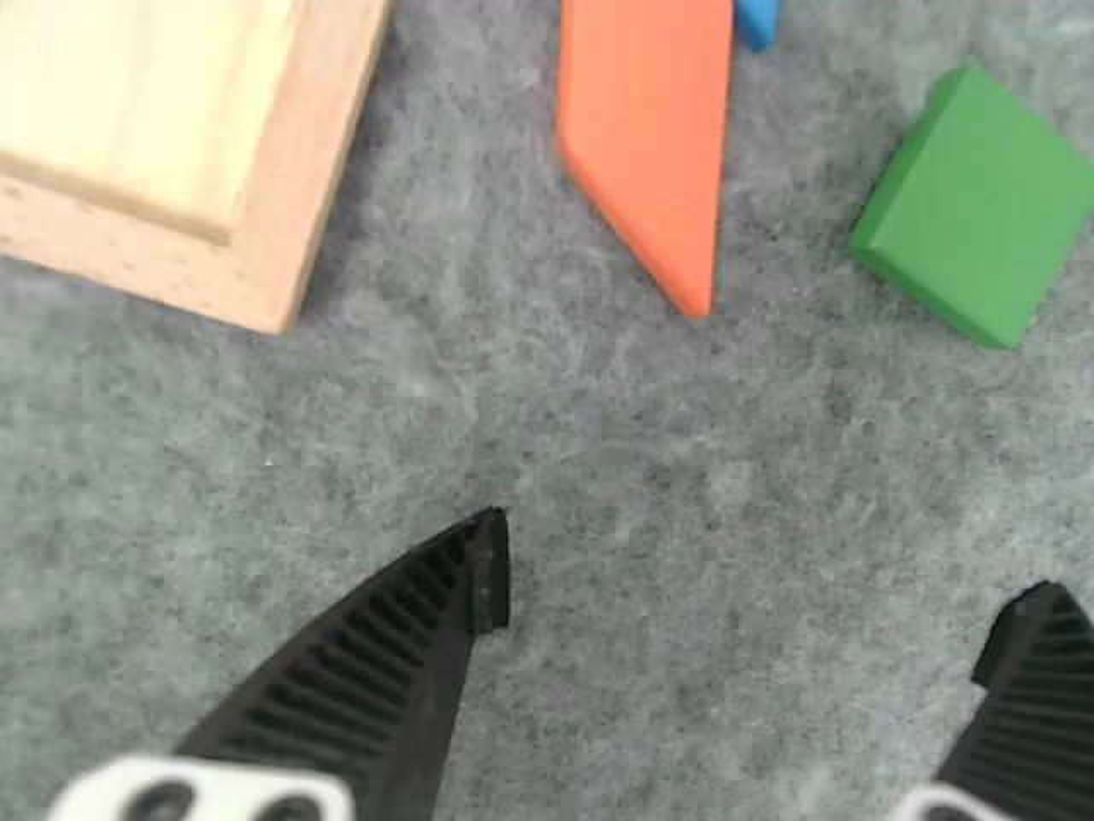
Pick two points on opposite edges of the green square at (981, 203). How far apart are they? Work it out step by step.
True span ~ 3.6 cm
Edges: (923, 303), (1034, 114)
Span in pixels = sqrt((1034 - 923)**2 + (303 - 114)**2) = 219 px
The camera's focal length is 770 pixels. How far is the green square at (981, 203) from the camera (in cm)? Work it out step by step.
Distance from the camera = focal length * true span / span in pixels = 770 * 3.6 / 219 = 12.7 cm
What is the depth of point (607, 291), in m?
0.128
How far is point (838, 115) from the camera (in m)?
0.134
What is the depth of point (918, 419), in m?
0.146
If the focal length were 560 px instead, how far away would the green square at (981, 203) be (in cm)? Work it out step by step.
Distance from the camera = focal length * true span / span in pixels = 560 * 3.6 / 219 = 9.2 cm
